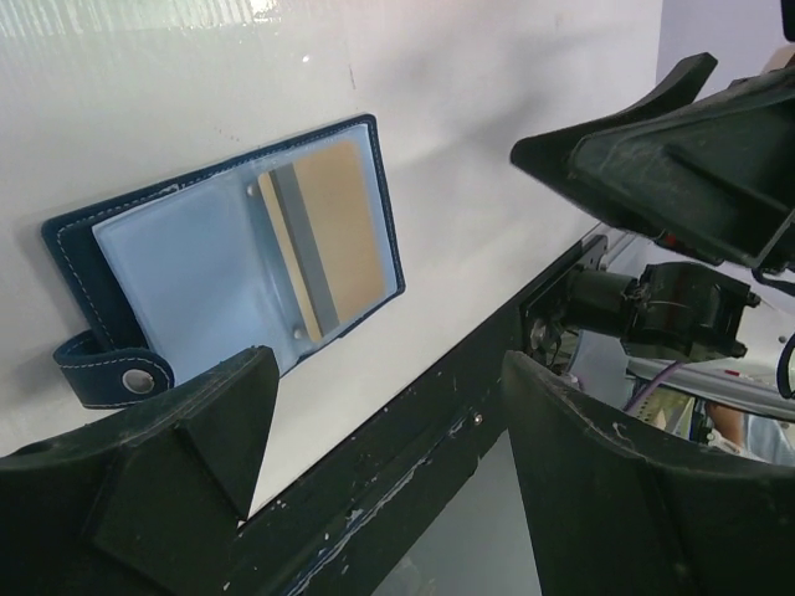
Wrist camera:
1. Does the card holder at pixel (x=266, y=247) lie closer than 0.05 m to the tips of the claw?
nope
